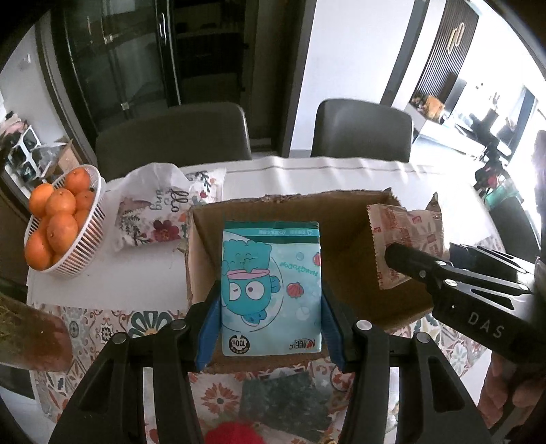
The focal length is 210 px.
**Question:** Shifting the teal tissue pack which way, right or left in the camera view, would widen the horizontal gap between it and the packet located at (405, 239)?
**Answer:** left

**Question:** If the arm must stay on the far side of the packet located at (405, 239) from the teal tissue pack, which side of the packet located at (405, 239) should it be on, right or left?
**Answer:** right

